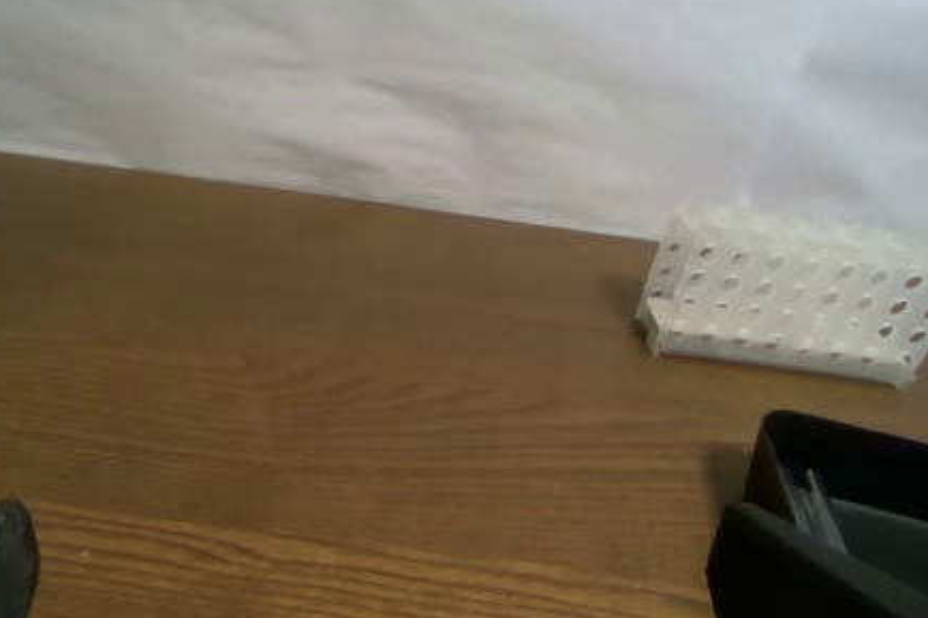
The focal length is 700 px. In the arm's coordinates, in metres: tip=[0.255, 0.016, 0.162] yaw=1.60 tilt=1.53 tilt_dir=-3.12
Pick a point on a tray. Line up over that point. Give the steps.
Tray: at (918, 465)
Where the gripper would land: below the image
Offset right in the image ≈ 0.282 m
Offset up in the image ≈ 0.209 m
Image right, in the arm's axes = (cos(yaw), sin(yaw)) = (cos(1.60), sin(1.60)) = (-0.029, 1.000)
Image up, in the arm's axes = (-sin(yaw), cos(yaw)) = (-1.000, -0.029)
Move = offset right * image right + offset up * image up = 0.282 * (-0.029, 1.000) + 0.209 * (-1.000, -0.029) = (-0.217, 0.276) m
New position = tip + move = (0.255, 0.016) + (-0.217, 0.276) = (0.038, 0.292) m
Distance to move = sqrt((-0.217)^2 + 0.276^2) = 0.351 m
Lined up before moving (within 0.02 m)? 0.351 >= 0.02, so no
